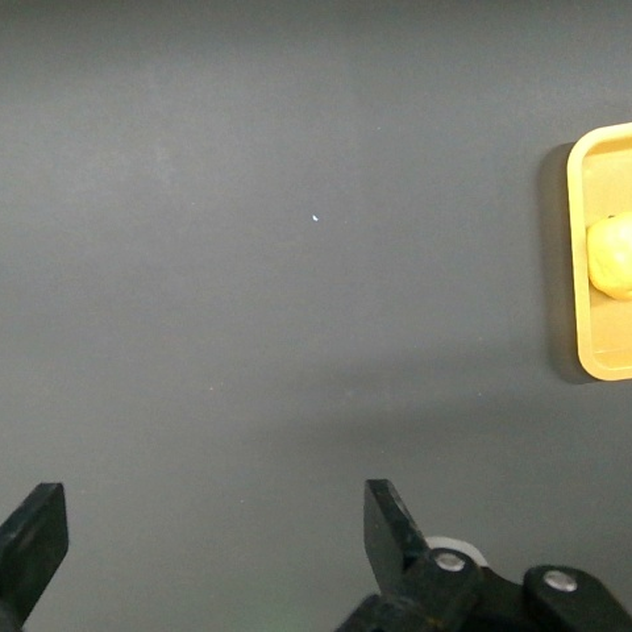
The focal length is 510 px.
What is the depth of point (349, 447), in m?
0.599
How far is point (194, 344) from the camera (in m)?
0.587
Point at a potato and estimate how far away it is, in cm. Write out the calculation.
Location: (623, 257)
Endpoints: (621, 214), (626, 299)
Size in the image = sqrt((626 - 621)^2 + (299 - 214)^2) = 85 px
Physical size: about 8.7 cm
Depth = focal length * physical size / size in the image = 510 * 8.7 / 85 = 52.2 cm
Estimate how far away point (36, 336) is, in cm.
59.4
